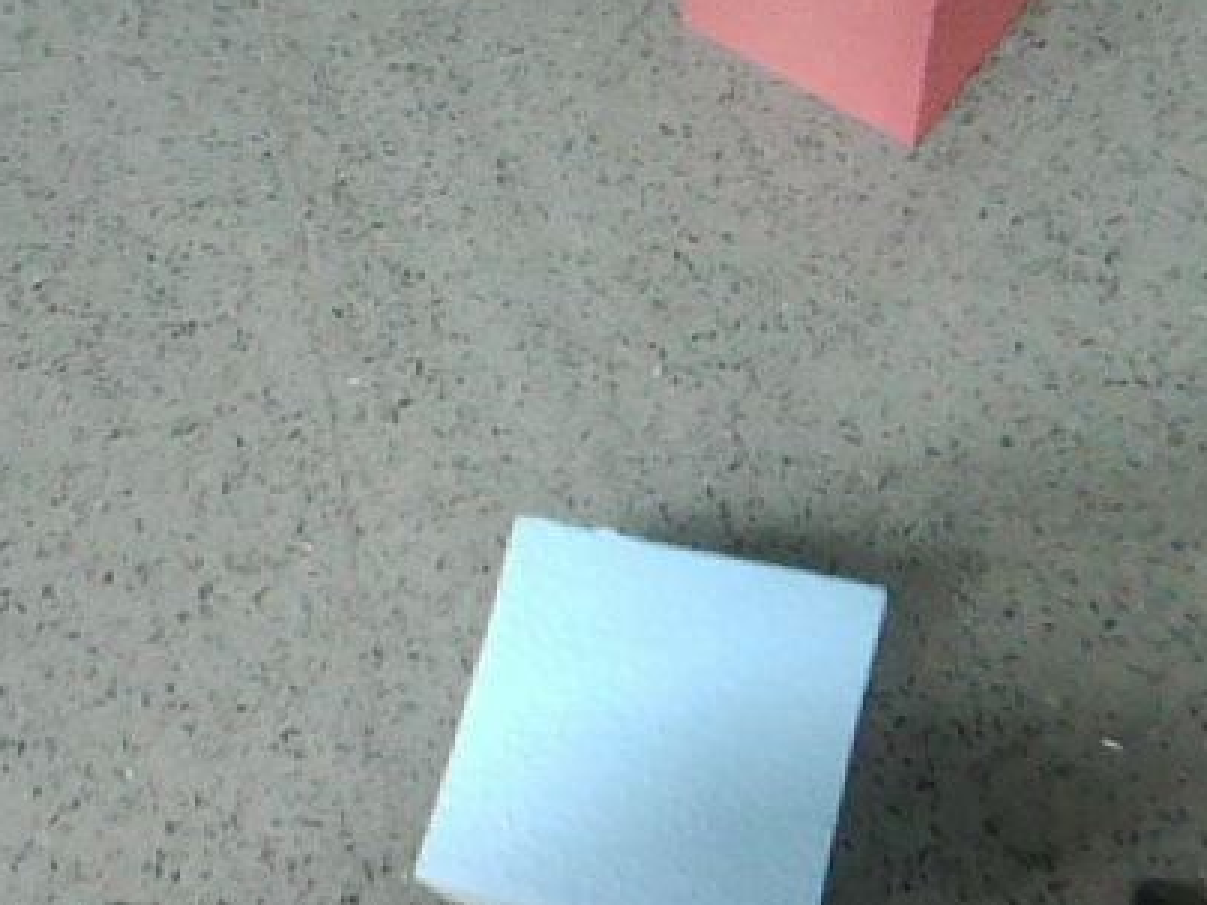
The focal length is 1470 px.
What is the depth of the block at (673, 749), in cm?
22.3
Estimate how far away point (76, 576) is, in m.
0.304
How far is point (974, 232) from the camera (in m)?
0.310
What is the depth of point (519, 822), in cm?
22.0
